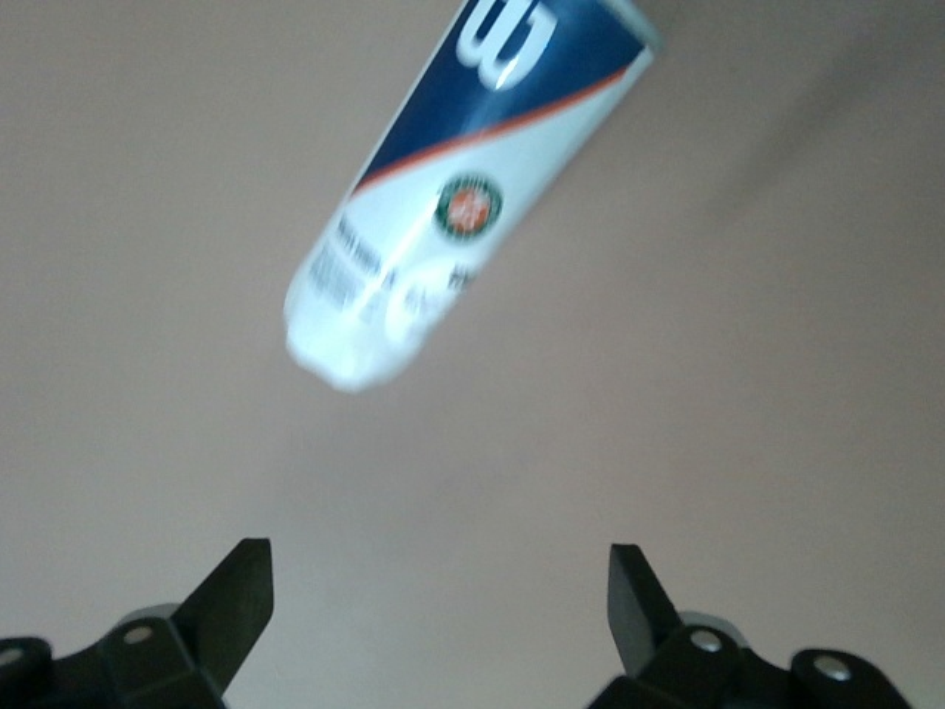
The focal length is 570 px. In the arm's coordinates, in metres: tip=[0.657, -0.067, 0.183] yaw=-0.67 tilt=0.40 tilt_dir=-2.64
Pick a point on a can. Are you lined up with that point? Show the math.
Can: pixel (523, 77)
Spot straight below the gripper: (511, 322)
Gap right in the image ≈ 0.011 m
Gap up in the image ≈ 0.128 m
Image right, in the arm's axes = (cos(yaw), sin(yaw)) = (cos(-0.67), sin(-0.67)) = (0.784, -0.621)
Image up, in the arm's axes = (-sin(yaw), cos(yaw)) = (0.621, 0.784)
Move = gap right · image right + gap up · image up = 0.011 · (0.784, -0.621) + 0.128 · (0.621, 0.784) = (0.088, 0.094) m
Goal = tip + move = (0.657, -0.067) + (0.088, 0.094) = (0.745, 0.027) m
Length of the move = √(0.088² + 0.094²) = 0.129 m
Lined up (within 0.02 m)? 0.129 ≥ 0.02, so no
